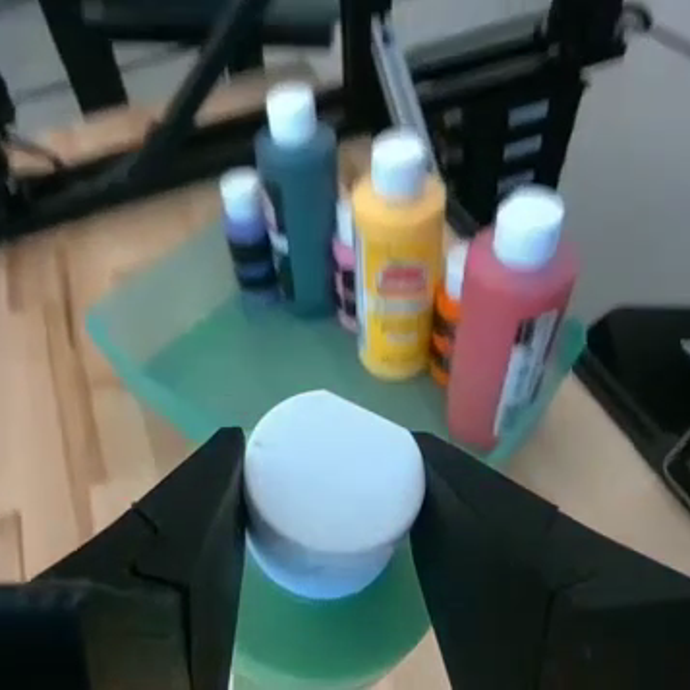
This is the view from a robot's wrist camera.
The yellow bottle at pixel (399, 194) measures 45mm across.
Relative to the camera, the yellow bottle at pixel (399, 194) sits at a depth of 313mm.
